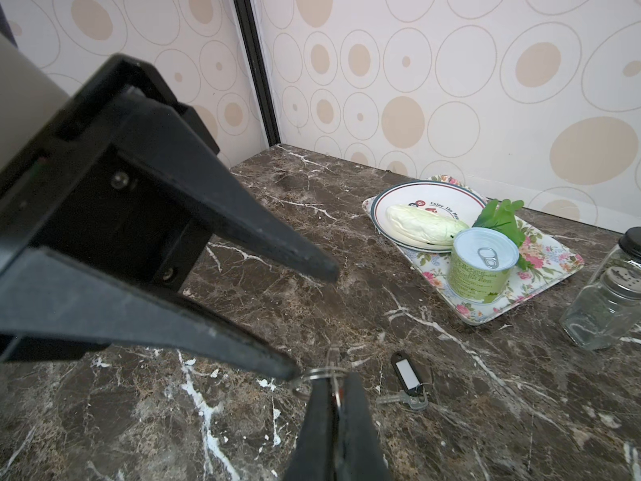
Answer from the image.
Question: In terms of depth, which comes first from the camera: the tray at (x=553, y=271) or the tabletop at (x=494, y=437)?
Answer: The tabletop.

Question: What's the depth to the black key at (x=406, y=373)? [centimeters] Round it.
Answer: Approximately 29 centimeters.

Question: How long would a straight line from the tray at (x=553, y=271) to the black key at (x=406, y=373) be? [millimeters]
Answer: Approximately 265 millimeters.

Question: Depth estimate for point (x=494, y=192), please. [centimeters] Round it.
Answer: Approximately 53 centimeters.

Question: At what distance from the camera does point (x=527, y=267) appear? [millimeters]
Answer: Approximately 372 millimeters.

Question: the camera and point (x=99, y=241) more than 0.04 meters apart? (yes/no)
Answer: Yes.

